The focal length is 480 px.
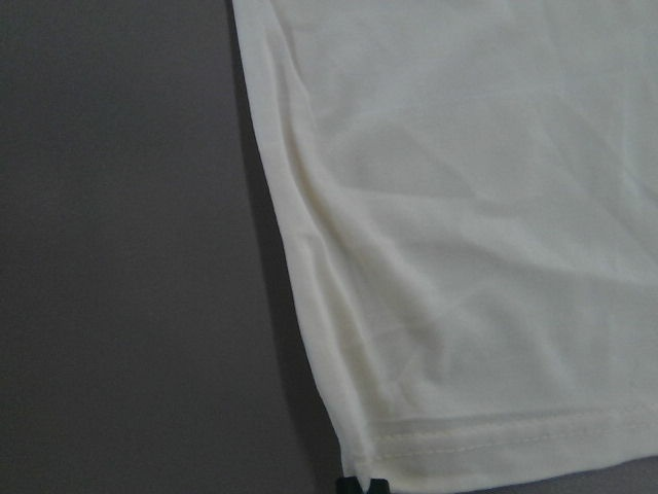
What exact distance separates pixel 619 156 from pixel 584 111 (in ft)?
0.071

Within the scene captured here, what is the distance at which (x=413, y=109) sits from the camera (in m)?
0.174

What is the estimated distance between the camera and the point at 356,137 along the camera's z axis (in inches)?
6.77

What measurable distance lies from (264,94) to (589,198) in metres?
0.125

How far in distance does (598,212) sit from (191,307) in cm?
15.2

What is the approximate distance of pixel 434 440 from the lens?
0.169 m

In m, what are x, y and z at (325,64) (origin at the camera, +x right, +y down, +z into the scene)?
(-0.001, -0.066, 0.171)

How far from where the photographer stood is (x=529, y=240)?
0.176 m

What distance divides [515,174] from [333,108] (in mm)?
71

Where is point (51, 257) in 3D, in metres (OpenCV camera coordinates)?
(-0.095, 0.003, 0.163)

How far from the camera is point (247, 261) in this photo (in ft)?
0.544

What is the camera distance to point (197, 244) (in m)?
0.165

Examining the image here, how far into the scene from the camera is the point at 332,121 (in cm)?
17.1

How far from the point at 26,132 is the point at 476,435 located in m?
0.190

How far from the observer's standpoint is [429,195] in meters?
0.173

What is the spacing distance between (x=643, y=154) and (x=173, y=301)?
180 millimetres

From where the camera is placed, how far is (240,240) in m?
0.166

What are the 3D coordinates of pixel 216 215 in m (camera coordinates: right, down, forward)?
(-0.039, -0.012, 0.166)
